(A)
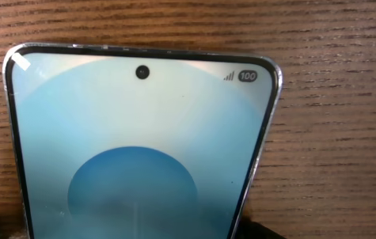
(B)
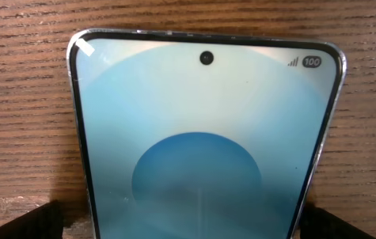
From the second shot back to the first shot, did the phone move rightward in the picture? No
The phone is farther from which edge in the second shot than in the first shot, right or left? Left
